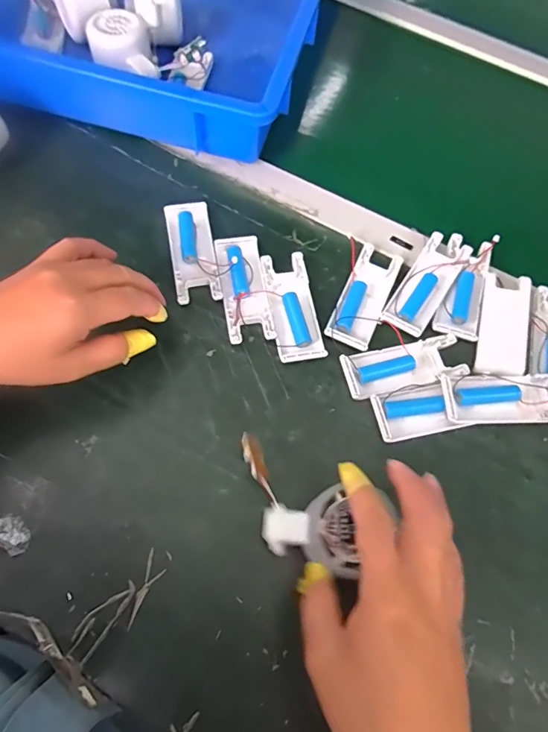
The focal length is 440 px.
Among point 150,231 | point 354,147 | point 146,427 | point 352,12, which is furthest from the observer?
point 354,147

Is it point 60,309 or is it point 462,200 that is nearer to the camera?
point 60,309

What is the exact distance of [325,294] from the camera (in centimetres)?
40.4

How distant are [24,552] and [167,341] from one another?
183mm

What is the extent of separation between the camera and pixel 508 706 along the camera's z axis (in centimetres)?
29.3

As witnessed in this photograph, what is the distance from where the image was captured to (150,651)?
289 mm

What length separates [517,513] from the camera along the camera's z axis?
342 millimetres

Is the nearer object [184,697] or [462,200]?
[184,697]

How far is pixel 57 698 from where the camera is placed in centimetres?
28.0

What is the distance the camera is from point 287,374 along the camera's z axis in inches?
14.67

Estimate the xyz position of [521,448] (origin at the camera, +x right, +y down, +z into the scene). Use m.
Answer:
(0.204, 0.068, 0.365)

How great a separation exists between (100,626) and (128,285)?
9.04 inches

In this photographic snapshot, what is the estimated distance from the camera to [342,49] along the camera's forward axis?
0.618m

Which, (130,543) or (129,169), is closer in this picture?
(130,543)

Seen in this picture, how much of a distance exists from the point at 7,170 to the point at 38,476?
0.978 ft

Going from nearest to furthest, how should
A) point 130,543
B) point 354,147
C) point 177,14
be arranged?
point 130,543 < point 177,14 < point 354,147

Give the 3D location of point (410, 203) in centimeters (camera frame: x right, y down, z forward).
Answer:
(24.8, -29.4, 80.5)

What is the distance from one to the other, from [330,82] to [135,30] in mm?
327

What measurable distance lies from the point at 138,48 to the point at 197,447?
38.7cm

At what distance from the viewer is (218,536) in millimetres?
322

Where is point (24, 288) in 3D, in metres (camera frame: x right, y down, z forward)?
(-0.156, -0.048, 0.277)

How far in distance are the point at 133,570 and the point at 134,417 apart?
110 millimetres

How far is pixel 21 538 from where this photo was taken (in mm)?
309
